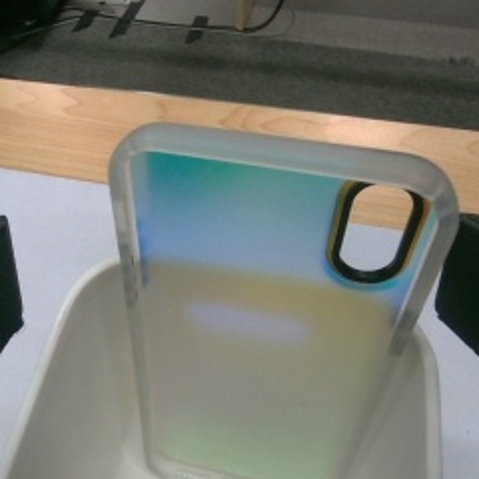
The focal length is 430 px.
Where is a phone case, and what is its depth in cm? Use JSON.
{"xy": [270, 326], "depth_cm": 11.9}
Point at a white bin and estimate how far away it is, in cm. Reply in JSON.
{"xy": [78, 434], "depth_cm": 13.4}
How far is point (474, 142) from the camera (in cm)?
27.7
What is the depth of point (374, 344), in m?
0.114
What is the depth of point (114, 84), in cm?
132.3
